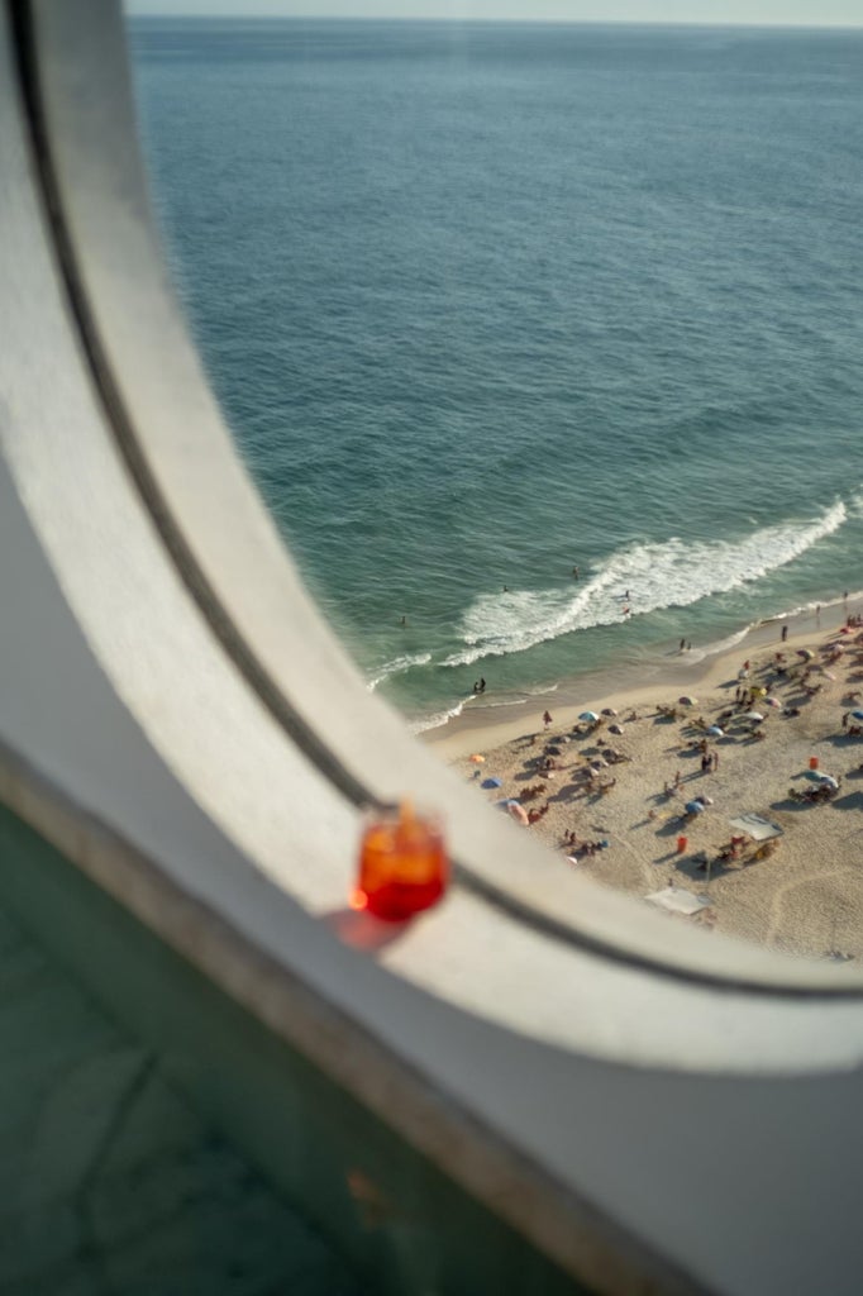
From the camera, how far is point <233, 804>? 5.7 ft.
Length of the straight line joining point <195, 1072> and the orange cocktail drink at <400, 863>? ~0.8 ft
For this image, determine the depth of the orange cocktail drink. Estimated at 5.5 ft.
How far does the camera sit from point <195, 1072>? Close to 5.7 ft.
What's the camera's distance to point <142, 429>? Estimated at 5.7 ft.
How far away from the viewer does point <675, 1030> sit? I'd say 5.5 ft.
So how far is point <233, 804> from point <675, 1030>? Close to 1.3 ft.
